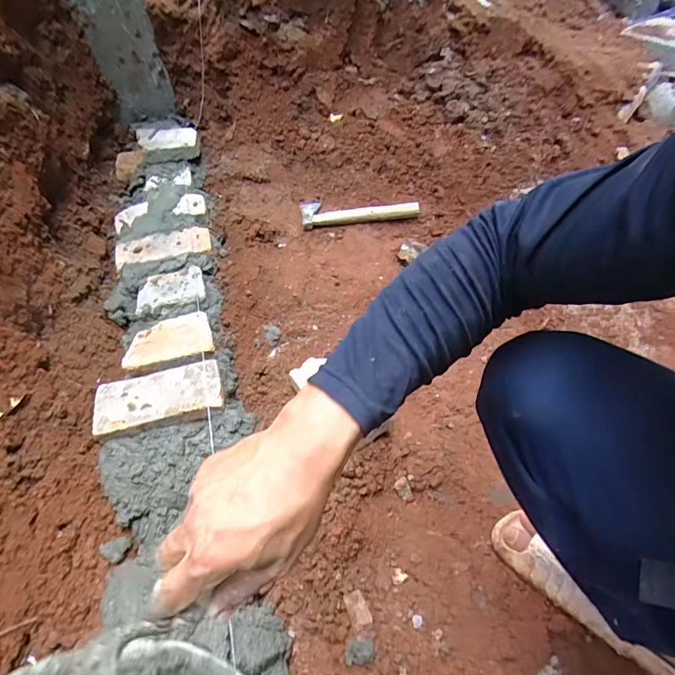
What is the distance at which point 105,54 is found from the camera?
1.196 m

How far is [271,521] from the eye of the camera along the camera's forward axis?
0.267m

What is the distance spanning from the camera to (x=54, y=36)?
1.080 m

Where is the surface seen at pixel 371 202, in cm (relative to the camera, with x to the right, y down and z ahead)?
(9.2, -37.0, 116.4)

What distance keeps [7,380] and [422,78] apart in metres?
1.413

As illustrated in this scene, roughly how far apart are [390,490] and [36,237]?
827mm

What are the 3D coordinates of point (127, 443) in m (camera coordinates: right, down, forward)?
(-0.366, 0.185, 0.739)

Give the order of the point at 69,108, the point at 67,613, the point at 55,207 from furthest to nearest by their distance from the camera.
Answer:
the point at 69,108
the point at 55,207
the point at 67,613

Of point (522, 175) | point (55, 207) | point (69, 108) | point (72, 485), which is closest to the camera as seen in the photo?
point (72, 485)

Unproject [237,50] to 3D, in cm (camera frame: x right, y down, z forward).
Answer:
(-27.5, -79.0, 116.8)

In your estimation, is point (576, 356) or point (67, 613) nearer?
point (576, 356)

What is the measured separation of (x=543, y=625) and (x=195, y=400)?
0.623 meters

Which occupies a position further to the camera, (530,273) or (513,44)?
(513,44)

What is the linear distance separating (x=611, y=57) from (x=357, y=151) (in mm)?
1220

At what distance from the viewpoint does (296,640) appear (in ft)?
1.950

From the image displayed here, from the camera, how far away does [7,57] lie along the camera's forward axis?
2.866 ft

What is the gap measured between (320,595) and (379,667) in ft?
0.368

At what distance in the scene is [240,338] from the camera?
36.03 inches

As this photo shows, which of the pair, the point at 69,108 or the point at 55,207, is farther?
the point at 69,108

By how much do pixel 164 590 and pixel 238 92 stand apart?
1.331 meters

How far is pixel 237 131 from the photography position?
4.227 feet

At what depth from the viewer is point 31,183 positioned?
2.847ft

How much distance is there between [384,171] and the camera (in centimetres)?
123.6
